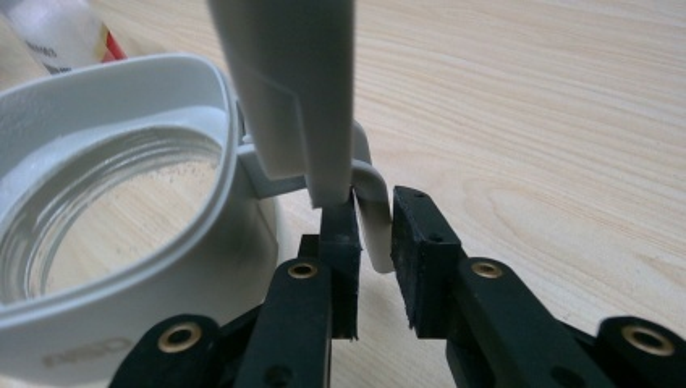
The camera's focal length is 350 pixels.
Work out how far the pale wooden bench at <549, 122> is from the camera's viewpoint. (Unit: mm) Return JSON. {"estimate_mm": 215}
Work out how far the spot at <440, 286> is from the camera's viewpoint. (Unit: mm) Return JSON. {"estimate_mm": 77}
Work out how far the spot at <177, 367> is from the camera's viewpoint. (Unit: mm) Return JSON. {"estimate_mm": 53}
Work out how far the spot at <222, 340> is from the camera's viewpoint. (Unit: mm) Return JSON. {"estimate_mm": 62}
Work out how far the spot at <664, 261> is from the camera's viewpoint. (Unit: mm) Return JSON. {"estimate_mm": 155}
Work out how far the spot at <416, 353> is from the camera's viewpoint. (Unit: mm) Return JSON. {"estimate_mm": 142}
